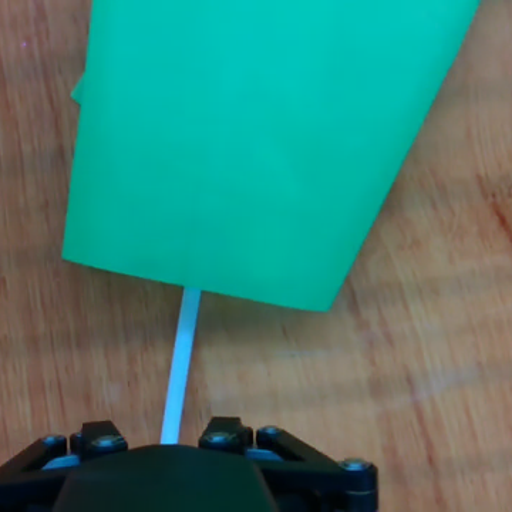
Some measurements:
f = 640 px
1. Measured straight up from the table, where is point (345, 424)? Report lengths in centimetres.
0.0 cm.
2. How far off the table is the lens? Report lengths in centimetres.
28.2 cm.
